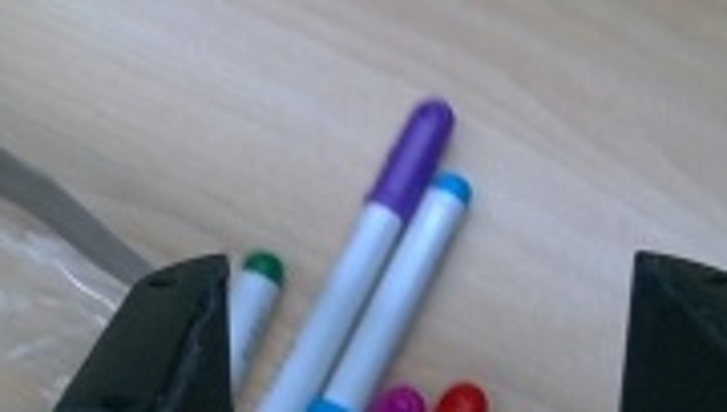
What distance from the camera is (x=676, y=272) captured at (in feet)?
0.319

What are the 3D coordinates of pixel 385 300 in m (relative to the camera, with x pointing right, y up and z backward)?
(0.007, -0.031, -0.285)

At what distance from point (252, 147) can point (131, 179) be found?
0.147 feet

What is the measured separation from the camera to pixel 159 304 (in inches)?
3.64

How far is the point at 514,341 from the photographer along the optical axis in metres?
0.292

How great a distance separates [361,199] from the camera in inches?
12.32

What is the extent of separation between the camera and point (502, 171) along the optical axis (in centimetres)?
31.7

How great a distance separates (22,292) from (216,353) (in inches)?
9.02

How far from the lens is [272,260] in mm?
292

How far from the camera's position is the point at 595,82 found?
0.331 meters

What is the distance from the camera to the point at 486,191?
1.029ft

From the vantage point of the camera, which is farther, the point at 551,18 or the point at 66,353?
the point at 551,18

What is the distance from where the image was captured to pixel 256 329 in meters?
0.284

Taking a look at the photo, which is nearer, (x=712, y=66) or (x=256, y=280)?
(x=256, y=280)

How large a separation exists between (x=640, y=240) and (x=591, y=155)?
0.117ft

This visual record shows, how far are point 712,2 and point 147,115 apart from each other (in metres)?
0.220

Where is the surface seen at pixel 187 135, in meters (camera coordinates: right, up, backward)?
(-0.064, 0.026, -0.323)

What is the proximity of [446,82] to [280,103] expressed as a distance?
0.203ft

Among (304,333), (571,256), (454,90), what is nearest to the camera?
(304,333)

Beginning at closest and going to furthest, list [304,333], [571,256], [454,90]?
[304,333]
[571,256]
[454,90]

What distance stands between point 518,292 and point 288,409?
88mm

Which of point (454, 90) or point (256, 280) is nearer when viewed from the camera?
point (256, 280)

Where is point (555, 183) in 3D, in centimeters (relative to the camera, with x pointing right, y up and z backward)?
(6.8, 0.8, -31.5)
